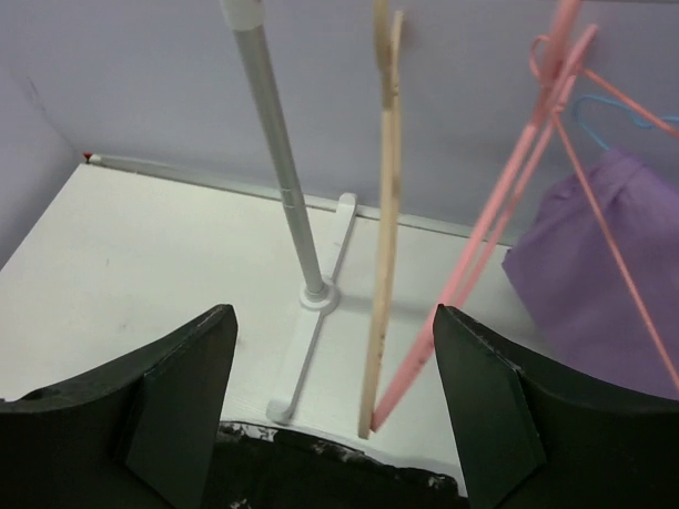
How far away does the spot at pixel 597,350 sit from the point where this was shot?
1. 915 millimetres 2. 459 millimetres 3. 648 millimetres 4. 325 millimetres
2. 459 millimetres

Report the depth value at the spot at pixel 262,397.
1. 72 millimetres 2. 146 millimetres 3. 297 millimetres 4. 603 millimetres
4. 603 millimetres

Tell me how far it is between the spot at pixel 256,478 and the spot at pixel 477,95.
1. 270 millimetres 2. 1026 millimetres 3. 526 millimetres 4. 138 millimetres
3. 526 millimetres

